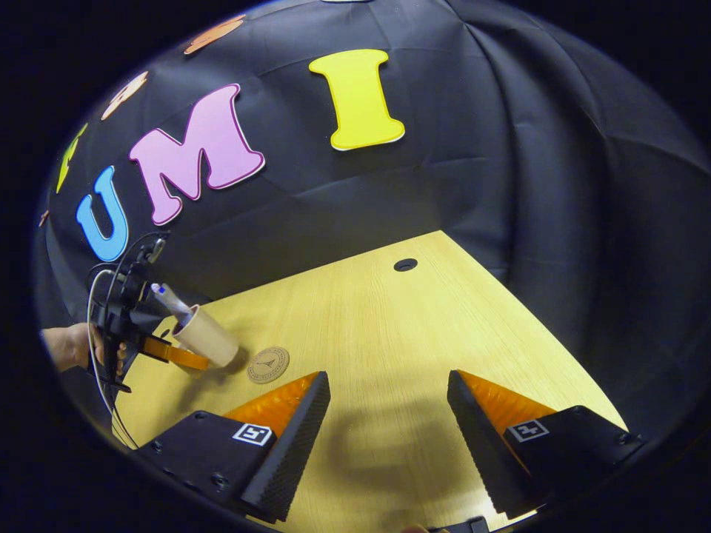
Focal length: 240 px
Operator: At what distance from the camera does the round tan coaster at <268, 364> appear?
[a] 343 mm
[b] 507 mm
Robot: [a]
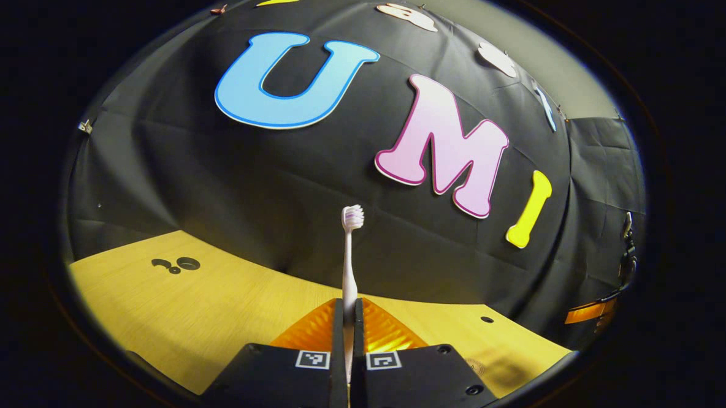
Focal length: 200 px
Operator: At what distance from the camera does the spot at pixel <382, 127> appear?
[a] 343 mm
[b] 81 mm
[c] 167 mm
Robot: [a]
